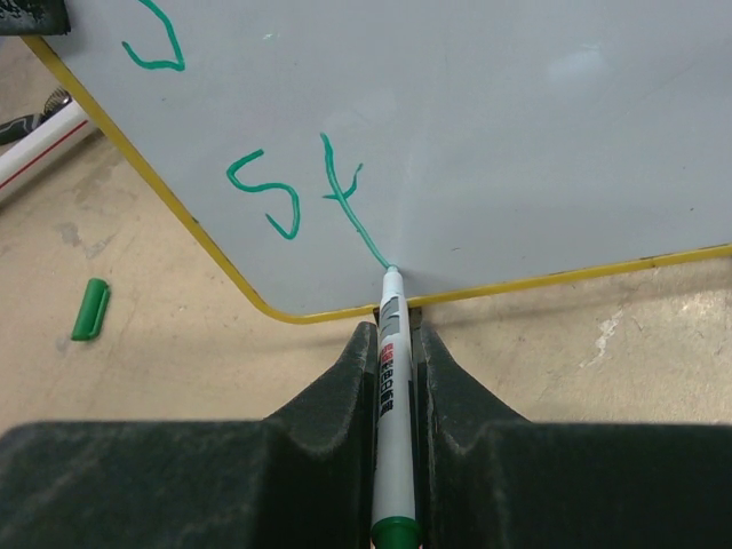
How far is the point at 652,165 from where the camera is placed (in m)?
0.16

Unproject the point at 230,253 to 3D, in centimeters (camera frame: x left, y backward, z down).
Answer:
(5.7, -21.6, -0.9)

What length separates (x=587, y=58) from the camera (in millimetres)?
139

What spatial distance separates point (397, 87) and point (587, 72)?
0.185 feet

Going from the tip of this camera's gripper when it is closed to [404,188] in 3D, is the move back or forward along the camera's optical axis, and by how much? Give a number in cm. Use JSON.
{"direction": "forward", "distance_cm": 3.2}

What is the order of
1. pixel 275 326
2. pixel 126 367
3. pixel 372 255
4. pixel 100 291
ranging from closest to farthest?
pixel 372 255
pixel 275 326
pixel 126 367
pixel 100 291

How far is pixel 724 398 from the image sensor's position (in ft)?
0.57

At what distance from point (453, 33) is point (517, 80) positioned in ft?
0.08

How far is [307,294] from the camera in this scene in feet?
0.76

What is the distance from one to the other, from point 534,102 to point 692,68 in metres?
0.04

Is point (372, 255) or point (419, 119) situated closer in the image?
point (419, 119)

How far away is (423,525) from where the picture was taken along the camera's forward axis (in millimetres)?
86

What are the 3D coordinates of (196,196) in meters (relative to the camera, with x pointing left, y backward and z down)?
(0.064, -0.194, -0.030)

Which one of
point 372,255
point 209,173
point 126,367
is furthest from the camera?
point 126,367

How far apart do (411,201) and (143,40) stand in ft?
0.32

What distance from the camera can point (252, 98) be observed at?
0.530 feet

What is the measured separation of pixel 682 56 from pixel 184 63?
14.7cm

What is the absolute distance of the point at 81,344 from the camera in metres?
0.34

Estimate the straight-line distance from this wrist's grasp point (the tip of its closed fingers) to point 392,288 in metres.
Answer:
0.05

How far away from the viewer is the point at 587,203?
0.17 metres

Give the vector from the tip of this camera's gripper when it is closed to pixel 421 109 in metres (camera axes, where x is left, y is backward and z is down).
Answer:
(-0.008, -0.009, -0.081)

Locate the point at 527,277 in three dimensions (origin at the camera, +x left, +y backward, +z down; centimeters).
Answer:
(-6.7, -20.2, 0.1)

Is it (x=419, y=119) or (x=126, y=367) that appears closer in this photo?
(x=419, y=119)

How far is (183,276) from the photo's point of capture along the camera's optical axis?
324 mm

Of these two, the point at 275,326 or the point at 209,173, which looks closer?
the point at 209,173

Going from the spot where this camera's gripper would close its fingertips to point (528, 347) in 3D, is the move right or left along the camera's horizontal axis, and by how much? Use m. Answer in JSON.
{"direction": "right", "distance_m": 0.063}

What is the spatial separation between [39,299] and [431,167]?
336mm
